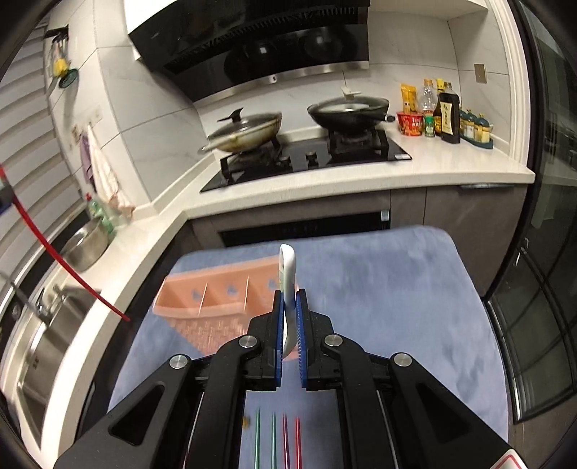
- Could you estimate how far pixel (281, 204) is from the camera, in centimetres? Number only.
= 67.1
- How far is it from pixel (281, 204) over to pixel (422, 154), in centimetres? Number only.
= 52.5
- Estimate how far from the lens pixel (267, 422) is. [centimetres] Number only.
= 23.2
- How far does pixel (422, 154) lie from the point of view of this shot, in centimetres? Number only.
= 63.9
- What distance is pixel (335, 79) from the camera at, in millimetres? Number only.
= 849
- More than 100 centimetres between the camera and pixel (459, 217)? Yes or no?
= no
